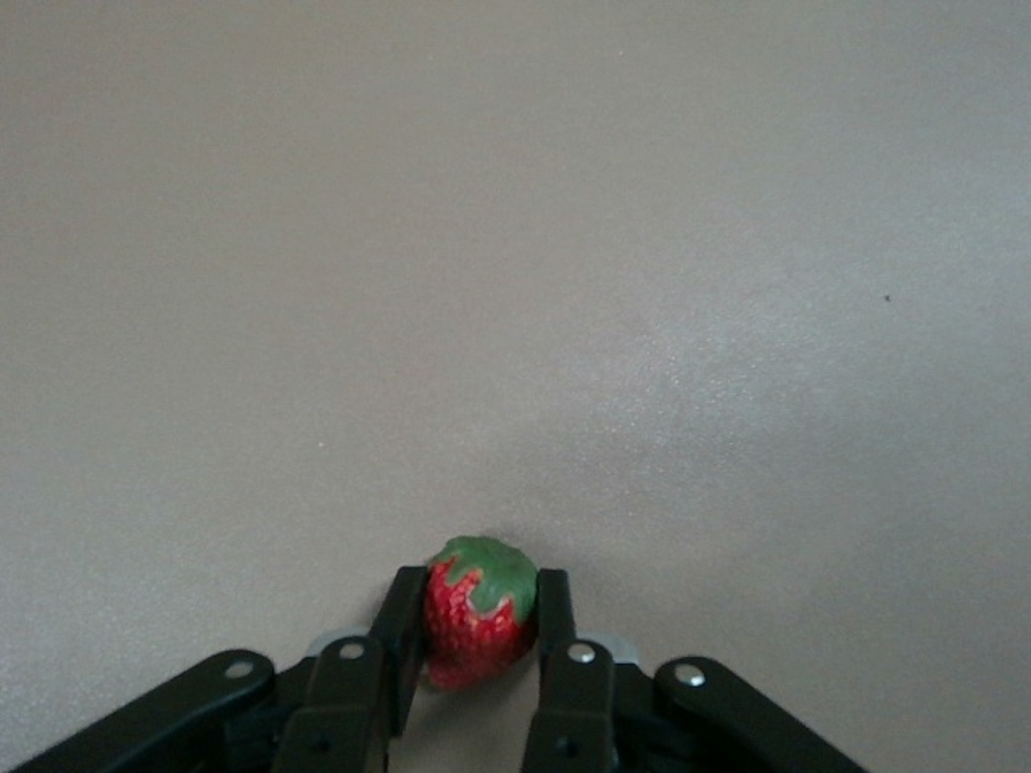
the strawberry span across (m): 0.025
